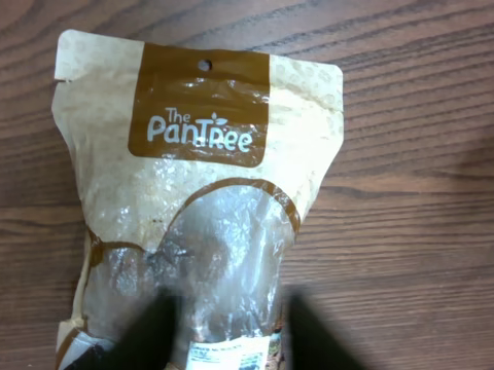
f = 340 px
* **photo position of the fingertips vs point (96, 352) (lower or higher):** higher
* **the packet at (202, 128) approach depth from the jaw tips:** 10 centimetres
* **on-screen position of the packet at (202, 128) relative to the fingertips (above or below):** above
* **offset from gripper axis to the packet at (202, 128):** 1 centimetre left and 2 centimetres up
